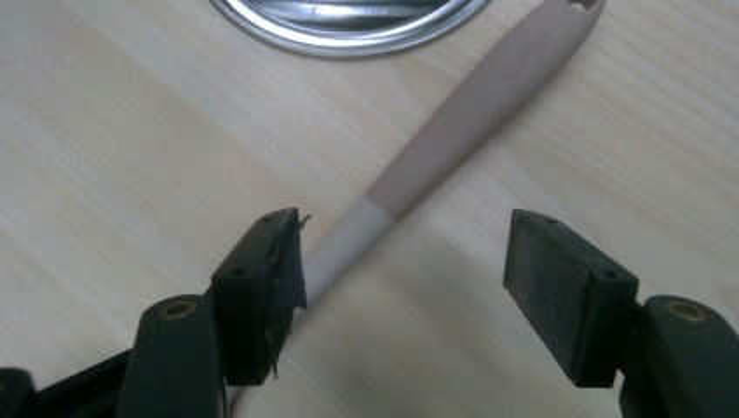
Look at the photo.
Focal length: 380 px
Operator: 3 inches — is the point at column 56, row 46 closer than that to the camera? Answer yes or no.
Robot: No.
Operator: how far the point at column 232, row 84 from the point at column 40, row 141
[inches]
Robot: 3.3 inches.
Operator: Give the depth of the point at column 86, row 246 relative to the camera. [inches]
Robot: 5.8 inches.
Operator: depth of the point at column 40, row 141
[inches]
Robot: 6.1 inches.
Operator: camera to the point at column 619, row 162 distance pls
[inches]
Robot: 5.6 inches.
Operator: What is the Euclidean distance between the point at column 86, row 246 and the point at column 619, row 162? [inches]
Robot: 8.3 inches.
Operator: Depth reading at the point at column 232, row 84? [inches]
Robot: 6.1 inches.
Operator: how far apart the point at column 56, row 46 and the point at column 485, row 222
[inches]
Robot: 7.6 inches.
